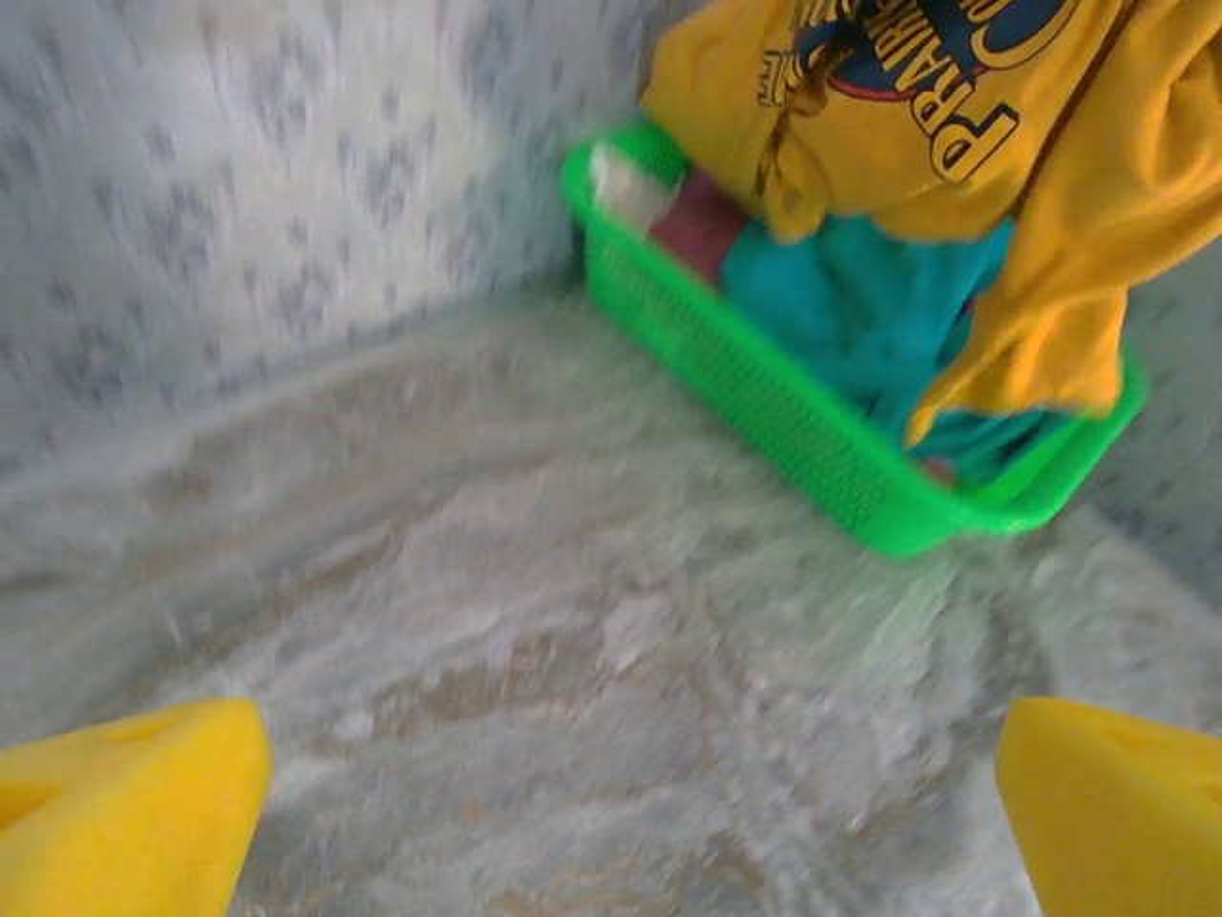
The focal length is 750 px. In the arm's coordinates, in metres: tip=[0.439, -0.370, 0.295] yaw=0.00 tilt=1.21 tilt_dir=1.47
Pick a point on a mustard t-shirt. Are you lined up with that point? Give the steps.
Mustard t-shirt: pixel (993, 172)
Spot straight below the gripper: below the image
Error right in the image ≈ 0.149 m
Error up in the image ≈ 0.242 m
Image right, in the arm's axes = (cos(yaw), sin(yaw)) = (cos(0.00), sin(0.00)) = (1.000, 0.000)
Image up, in the arm's axes = (-sin(yaw), cos(yaw)) = (0.000, 1.000)
Move = error right × image right + error up × image up = 0.149 × (1.000, 0.000) + 0.242 × (0.000, 1.000) = (0.149, 0.242) m
Target = tip + move = (0.439, -0.370) + (0.149, 0.242) = (0.588, -0.128) m
Length of the move = √(0.149² + 0.242²) = 0.284 m
Lined up (within 0.02 m)? 0.284 ≥ 0.02, so no
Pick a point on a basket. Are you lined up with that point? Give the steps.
Basket: pixel (764, 392)
Spot straight below the gripper: below the image
Error right in the image ≈ 0.126 m
Error up in the image ≈ 0.293 m
Image right, in the arm's axes = (cos(yaw), sin(yaw)) = (cos(0.00), sin(0.00)) = (1.000, 0.000)
Image up, in the arm's axes = (-sin(yaw), cos(yaw)) = (0.000, 1.000)
Move = error right × image right + error up × image up = 0.126 × (1.000, 0.000) + 0.293 × (0.000, 1.000) = (0.126, 0.293) m
Target = tip + move = (0.439, -0.370) + (0.126, 0.293) = (0.565, -0.077) m
Length of the move = √(0.126² + 0.293²) = 0.319 m
Lined up (within 0.02 m)? 0.319 ≥ 0.02, so no
